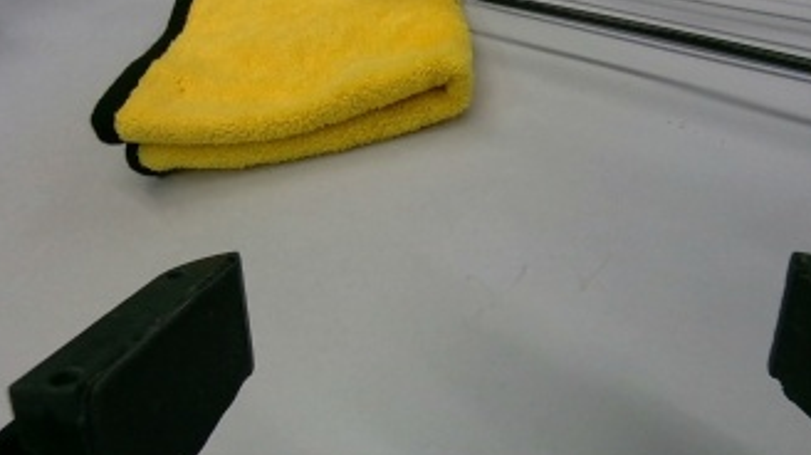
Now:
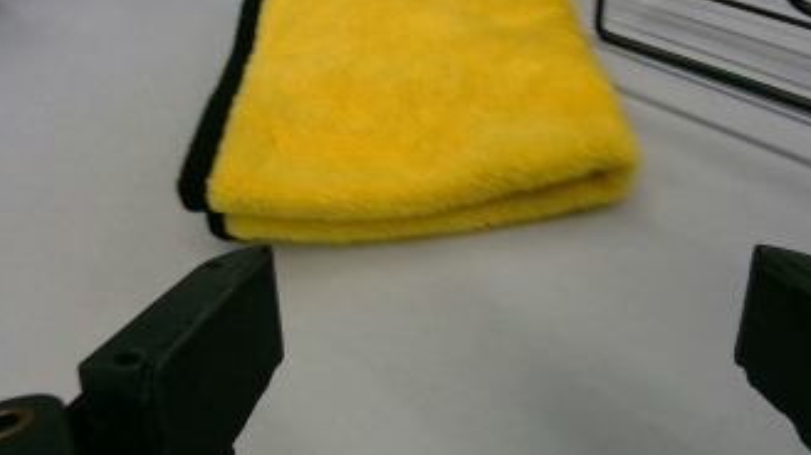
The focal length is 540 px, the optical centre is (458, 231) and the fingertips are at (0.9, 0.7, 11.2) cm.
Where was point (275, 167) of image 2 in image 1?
[178, 107]
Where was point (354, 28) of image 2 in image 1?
[266, 7]
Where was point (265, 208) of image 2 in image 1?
[163, 134]
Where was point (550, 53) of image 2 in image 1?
[419, 5]
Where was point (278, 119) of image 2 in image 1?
[188, 75]
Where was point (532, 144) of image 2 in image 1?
[382, 67]
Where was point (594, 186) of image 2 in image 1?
[439, 100]
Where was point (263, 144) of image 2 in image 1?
[172, 93]
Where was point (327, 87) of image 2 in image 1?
[236, 52]
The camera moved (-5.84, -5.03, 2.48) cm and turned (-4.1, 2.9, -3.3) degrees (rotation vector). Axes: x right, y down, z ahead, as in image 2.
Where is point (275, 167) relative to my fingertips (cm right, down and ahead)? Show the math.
Match in image 1: (178, 107)
Lens distortion: small
Without the rotation = (178, 107) rotated by (4.1, -2.9, 3.3) degrees = (145, 44)
Shift in x = 145 − 275 = -130 px
Pixels from centre = 145 − 458 = -313 px
Depth = (focal length × move right − pixels from centre × move ahead) ÷ shift = (540 × (-5.84) − (-313) × 2.48) ÷ (-130) = (-3153.6 − (-776.24)) ÷ (-130) = -2377.36 ÷ (-130) = 18.3 cm
Right of the camera = (x − centre x) × depth ÷ focal length = (275 − 458) × 18.3 ÷ 540 = -6.2 cm
Down from the camera = (y − centre y) × depth ÷ focal length = (167 − 231) × 18.3 ÷ 540 = -2.2 cm
From the fingertips = (right, down, depth) − fingertips = (-6.2, -2.2, 18.3) − (0.9, 0.7, 11.2) = (-7.1, -2.9, 7.1) cm
Would closing now pinch that exact spot? no
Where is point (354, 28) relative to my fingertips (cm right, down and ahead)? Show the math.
Match in image 1: (266, 7)
Lens distortion: small
Without the rotation = (266, 7) rotated by (4.1, -2.9, 3.3) degrees = (243, -57)
Shift in x = 243 − 354 = -111 px
Pixels from centre = 243 − 458 = -215 px
Depth = (focal length × move right − pixels from centre × move ahead) ÷ shift = (540 × (-5.84) − (-215) × 2.48) ÷ (-111) = (-3153.6 − (-533.2)) ÷ (-111) = -2620.4 ÷ (-111) = 23.6 cm
Right of the camera = (x − centre x) × depth ÷ focal length = (354 − 458) × 23.6 ÷ 540 = -4.5 cm
Down from the camera = (y − centre y) × depth ÷ focal length = (28 − 231) × 23.6 ÷ 540 = -8.9 cm
From the fingertips = (right, down, depth) − fingertips = (-4.5, -8.9, 23.6) − (0.9, 0.7, 11.2) = (-5.4, -9.6, 12.4) cm
Would closing now pinch that exact spot? no
